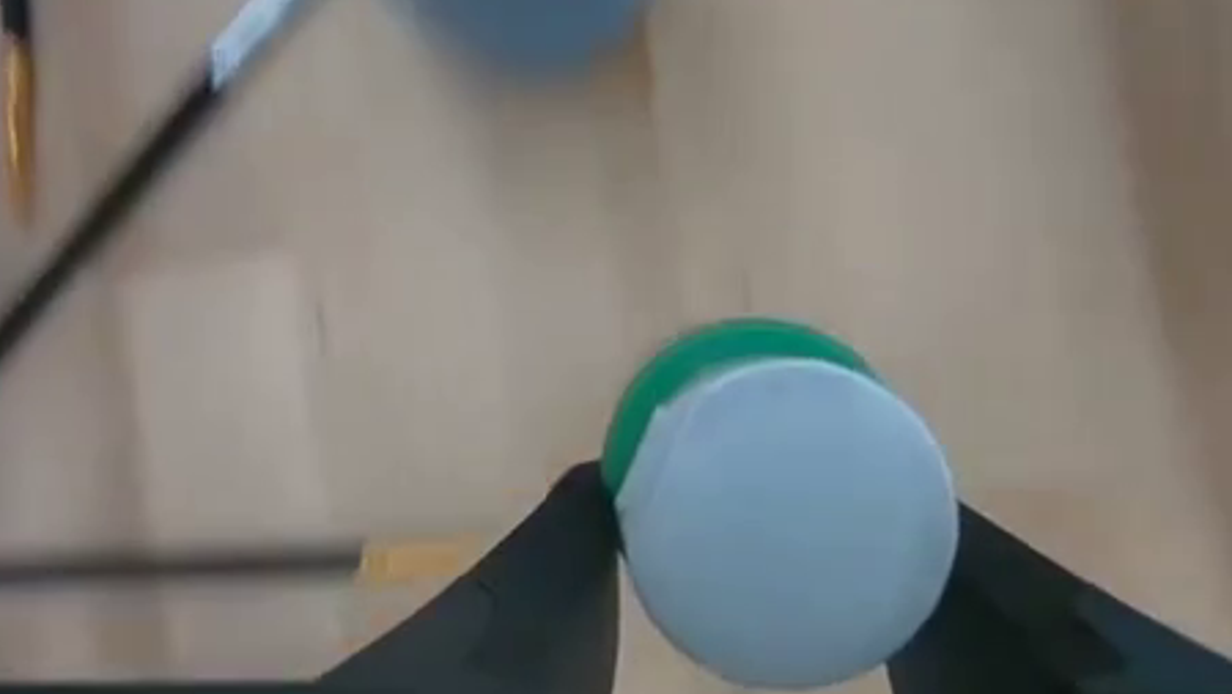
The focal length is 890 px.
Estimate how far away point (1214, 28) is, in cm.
21.4
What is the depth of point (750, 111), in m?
0.214
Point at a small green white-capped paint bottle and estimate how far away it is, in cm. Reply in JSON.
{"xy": [777, 475], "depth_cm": 7.4}
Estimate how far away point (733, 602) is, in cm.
7.5
